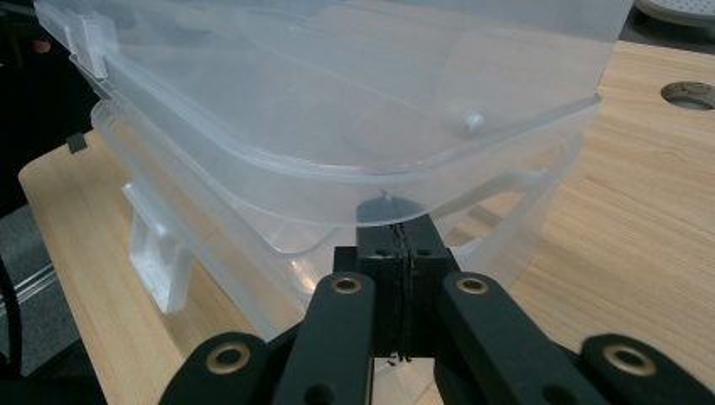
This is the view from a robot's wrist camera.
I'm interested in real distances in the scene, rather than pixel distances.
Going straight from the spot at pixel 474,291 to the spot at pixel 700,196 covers 29.9 cm.
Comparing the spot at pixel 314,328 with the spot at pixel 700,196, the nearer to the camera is the spot at pixel 314,328.
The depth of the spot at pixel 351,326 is 6.3 cm.
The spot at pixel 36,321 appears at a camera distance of 105.5 cm.
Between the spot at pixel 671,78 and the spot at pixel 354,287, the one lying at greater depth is the spot at pixel 671,78.
